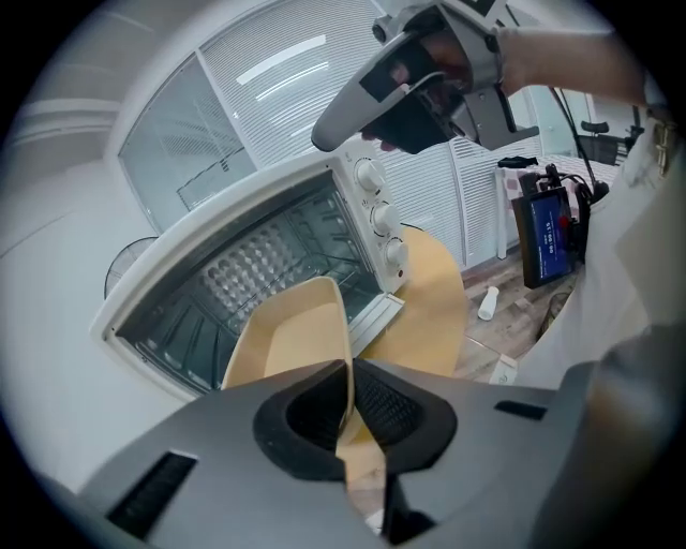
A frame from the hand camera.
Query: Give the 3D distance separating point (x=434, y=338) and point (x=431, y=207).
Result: 985 mm.
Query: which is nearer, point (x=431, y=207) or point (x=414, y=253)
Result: Point (x=414, y=253).
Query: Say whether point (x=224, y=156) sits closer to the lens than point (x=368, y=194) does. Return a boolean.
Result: False
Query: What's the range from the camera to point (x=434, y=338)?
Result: 208 mm.
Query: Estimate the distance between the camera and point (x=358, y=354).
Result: 220 mm.
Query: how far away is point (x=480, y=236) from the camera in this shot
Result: 1026 mm.
